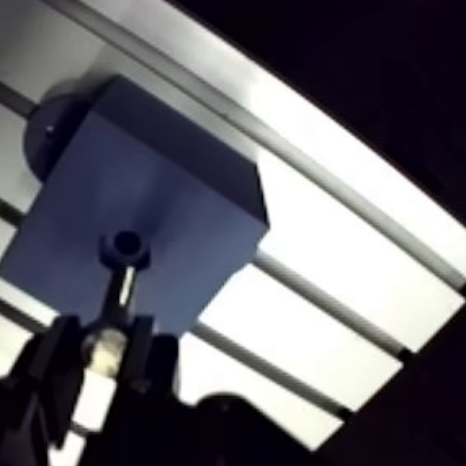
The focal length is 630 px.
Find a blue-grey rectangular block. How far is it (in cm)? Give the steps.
Pixel: (149, 179)
Edge pixels: (52, 171), (225, 277)
Apparent span = sqrt((225 - 52)^2 + (277 - 171)^2) = 203 px
Actual span: about 7.2 cm
Depth = focal length * actual span / apparent span = 630 * 7.2 / 203 = 22.3 cm
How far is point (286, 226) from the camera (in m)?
0.293
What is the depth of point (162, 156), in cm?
20.7
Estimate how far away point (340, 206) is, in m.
0.288
